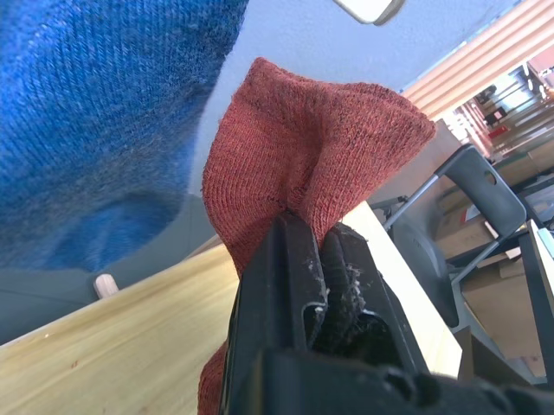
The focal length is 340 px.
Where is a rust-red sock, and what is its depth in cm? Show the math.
Position in the image: (303, 164)
Edge pixels: (212, 221), (361, 83)
Span in the image = sqrt((361 - 212)^2 + (221 - 83)^2) = 203 px
Physical span: about 5.9 cm
Distance from the camera = focal length * physical span / span in the image = 340 * 5.9 / 203 = 9.9 cm
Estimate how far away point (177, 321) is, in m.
0.249
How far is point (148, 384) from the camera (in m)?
0.215
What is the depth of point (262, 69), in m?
0.114
